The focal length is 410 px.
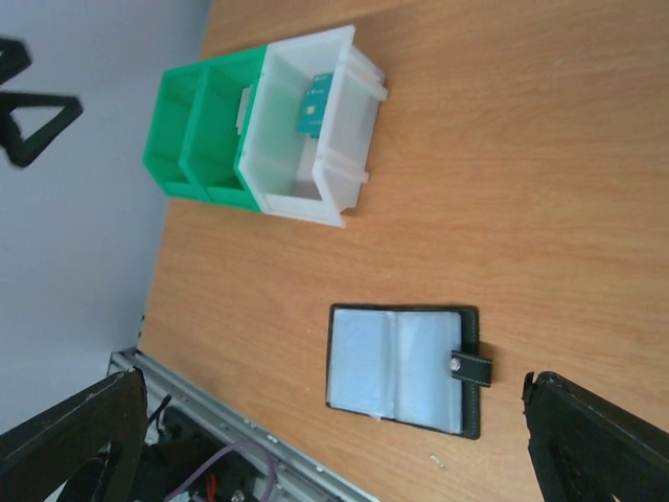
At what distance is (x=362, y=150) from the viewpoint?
0.42 metres

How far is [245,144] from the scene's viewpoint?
1.446ft

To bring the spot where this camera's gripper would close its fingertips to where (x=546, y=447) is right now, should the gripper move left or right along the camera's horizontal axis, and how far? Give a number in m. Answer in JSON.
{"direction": "right", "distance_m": 0.044}

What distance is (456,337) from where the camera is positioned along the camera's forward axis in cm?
33.7

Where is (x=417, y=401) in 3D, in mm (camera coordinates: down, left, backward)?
(131, -74, -351)

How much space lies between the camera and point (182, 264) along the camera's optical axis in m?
0.64

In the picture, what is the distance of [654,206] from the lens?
0.27 metres

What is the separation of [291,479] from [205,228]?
1.169 feet

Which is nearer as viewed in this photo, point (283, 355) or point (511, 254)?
point (511, 254)

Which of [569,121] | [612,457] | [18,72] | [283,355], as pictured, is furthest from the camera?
[283,355]

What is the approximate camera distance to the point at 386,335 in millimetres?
381

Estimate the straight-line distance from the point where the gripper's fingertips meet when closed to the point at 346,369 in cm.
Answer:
31.6

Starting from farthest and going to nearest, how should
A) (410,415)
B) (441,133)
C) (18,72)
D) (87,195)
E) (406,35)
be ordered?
(87,195)
(406,35)
(441,133)
(410,415)
(18,72)

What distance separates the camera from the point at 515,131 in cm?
34.0

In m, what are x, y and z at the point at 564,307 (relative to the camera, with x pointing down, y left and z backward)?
(0.044, -0.171, -0.298)

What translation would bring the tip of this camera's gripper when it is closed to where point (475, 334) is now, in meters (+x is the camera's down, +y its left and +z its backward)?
(0.036, -0.116, -0.237)

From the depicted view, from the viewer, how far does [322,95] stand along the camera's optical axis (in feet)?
1.50

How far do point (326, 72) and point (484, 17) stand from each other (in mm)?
169

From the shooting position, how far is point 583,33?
0.32m

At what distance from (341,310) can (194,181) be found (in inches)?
10.57

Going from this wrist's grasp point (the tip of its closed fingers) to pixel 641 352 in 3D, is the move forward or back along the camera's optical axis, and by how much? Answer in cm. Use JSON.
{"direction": "forward", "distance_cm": 17.1}

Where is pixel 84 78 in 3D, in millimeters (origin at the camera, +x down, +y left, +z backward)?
(-264, 386, -635)

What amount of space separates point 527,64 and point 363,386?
318 mm

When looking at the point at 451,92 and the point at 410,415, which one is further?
the point at 451,92

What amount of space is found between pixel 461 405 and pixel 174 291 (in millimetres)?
474

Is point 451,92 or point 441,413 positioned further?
point 451,92

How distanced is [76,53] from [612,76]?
701mm
